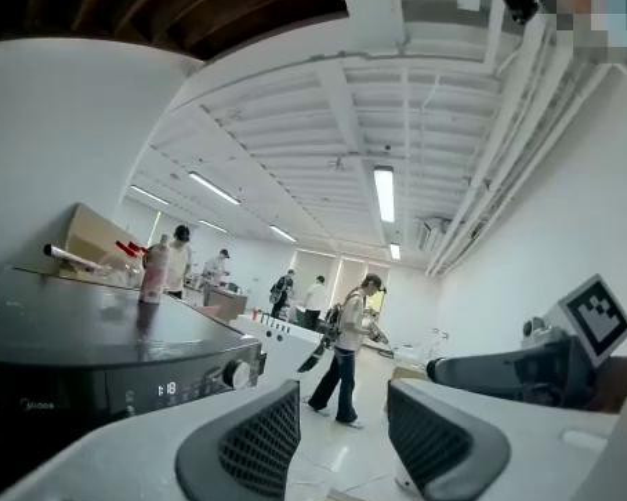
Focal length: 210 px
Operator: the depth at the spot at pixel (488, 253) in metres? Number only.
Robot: 2.08
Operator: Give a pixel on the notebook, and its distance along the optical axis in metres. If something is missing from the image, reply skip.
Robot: skip
